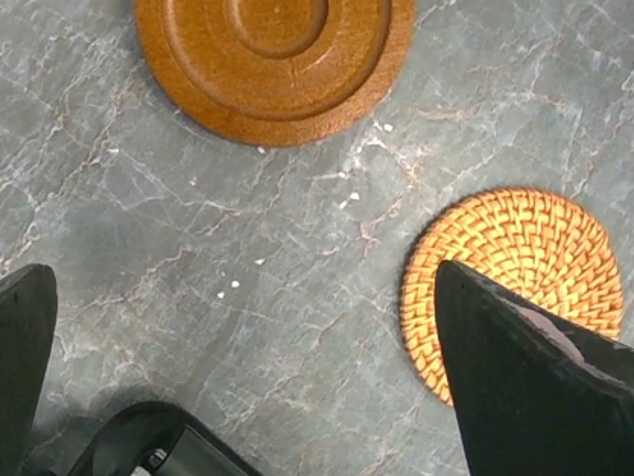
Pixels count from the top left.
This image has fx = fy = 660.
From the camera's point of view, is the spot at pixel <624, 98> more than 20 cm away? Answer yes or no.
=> yes
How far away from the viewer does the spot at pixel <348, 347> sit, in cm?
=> 28.1 cm or so.
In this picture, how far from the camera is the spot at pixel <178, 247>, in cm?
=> The camera is 26.3 cm from the spot at pixel <178, 247>.
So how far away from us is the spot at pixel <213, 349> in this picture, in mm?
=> 270 mm or so.
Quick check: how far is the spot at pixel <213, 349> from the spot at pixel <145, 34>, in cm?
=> Approximately 12.8 cm.
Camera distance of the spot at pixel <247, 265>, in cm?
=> That's 26.9 cm.
